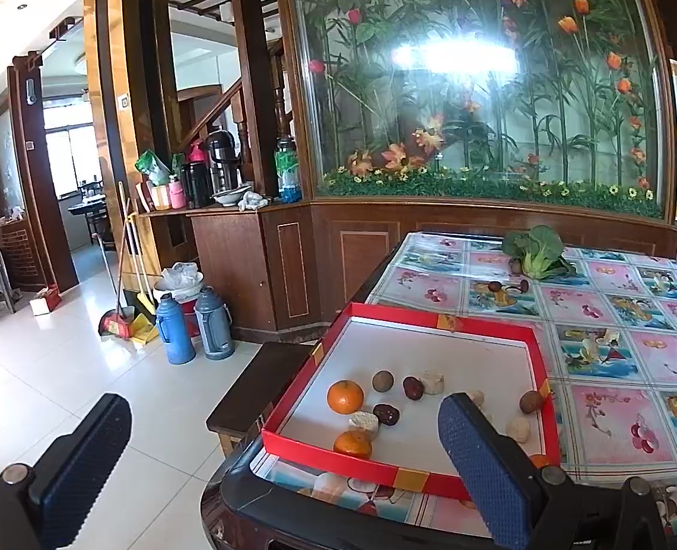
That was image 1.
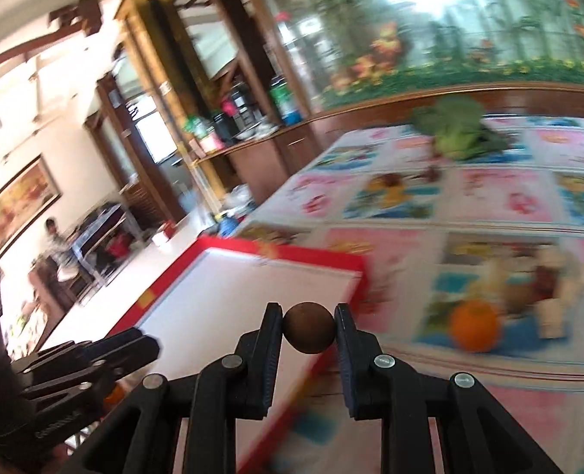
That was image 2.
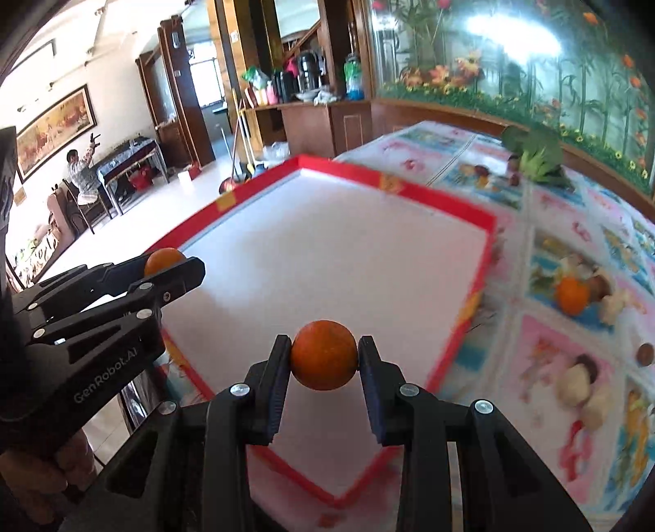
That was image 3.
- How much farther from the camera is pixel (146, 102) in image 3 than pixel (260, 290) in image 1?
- 110 cm.
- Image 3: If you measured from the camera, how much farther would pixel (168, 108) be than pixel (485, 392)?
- 269 cm.
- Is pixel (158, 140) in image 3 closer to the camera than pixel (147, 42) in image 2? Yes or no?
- No.
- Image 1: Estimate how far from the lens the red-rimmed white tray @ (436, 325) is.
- 48 cm.
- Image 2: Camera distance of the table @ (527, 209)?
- 20 cm.
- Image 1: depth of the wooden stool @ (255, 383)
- 81 cm.
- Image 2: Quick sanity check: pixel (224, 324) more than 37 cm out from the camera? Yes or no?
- No.
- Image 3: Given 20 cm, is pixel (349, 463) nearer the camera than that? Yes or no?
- Yes.
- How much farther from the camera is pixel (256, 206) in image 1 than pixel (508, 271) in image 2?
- 144 cm.
